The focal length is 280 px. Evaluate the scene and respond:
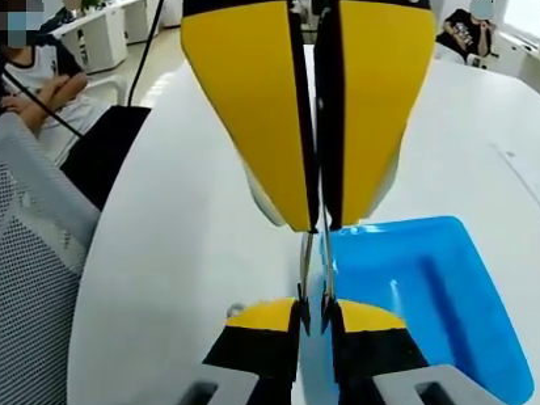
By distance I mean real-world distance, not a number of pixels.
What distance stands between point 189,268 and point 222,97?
0.209m

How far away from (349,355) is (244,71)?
0.252 ft

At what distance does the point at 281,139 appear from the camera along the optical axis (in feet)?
0.168

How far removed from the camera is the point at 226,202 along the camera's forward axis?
0.925 feet

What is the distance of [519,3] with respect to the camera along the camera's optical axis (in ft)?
6.814

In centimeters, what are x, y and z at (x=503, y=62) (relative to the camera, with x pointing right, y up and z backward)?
(252.0, 152.4, -193.5)

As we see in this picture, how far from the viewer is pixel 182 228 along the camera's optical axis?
0.853 ft

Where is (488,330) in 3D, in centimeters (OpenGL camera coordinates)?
(15.3, -10.2, -14.1)

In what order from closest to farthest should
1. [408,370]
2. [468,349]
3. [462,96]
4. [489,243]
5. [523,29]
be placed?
1. [408,370]
2. [468,349]
3. [489,243]
4. [462,96]
5. [523,29]

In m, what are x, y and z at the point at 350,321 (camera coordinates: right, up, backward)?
(0.026, -0.042, -0.087)

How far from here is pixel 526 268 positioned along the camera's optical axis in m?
0.200

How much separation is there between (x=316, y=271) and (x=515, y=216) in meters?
0.269

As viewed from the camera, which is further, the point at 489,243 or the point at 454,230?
the point at 489,243

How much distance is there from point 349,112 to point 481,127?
0.512 metres

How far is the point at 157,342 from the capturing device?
7.31 inches

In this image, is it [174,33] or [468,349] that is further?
[174,33]

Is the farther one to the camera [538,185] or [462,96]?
[462,96]

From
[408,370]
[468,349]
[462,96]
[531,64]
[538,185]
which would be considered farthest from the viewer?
[531,64]

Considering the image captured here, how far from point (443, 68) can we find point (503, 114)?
9.95 inches

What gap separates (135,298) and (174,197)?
0.118 m

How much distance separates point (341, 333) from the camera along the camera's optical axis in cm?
8.1

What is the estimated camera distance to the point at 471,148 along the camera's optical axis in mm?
342

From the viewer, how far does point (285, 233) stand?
10.05 inches
